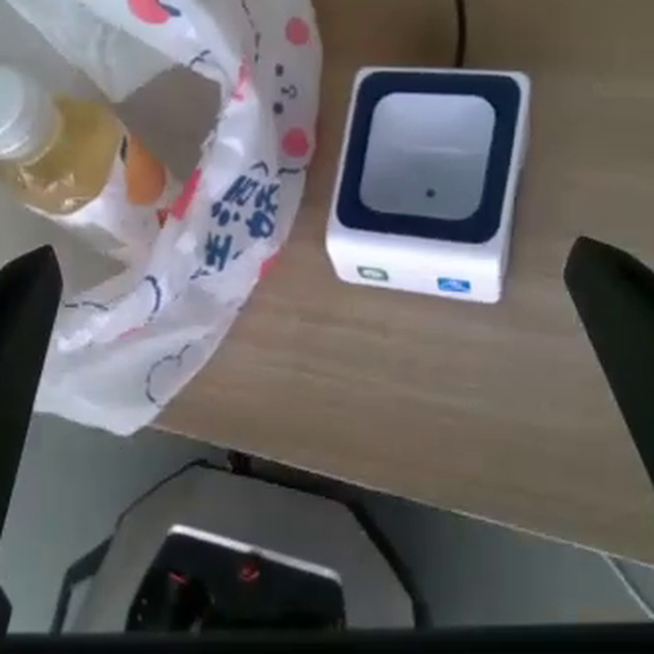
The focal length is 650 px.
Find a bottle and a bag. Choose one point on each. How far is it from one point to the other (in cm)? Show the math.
Bottle: pixel (85, 174), depth: about 31.1 cm
Bag: pixel (136, 24), depth: about 32.8 cm
Offset across the image: about 8.3 cm
Depth offset = 32.8 - 31.1 = 1.7 cm
Distance = sqrt(offset across the image^2 + depth offset^2) = sqrt(8.3^2 + 1.7^2) = 8.5 cm
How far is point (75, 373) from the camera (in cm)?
37.1
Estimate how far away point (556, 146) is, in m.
0.378
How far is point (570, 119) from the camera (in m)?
0.380
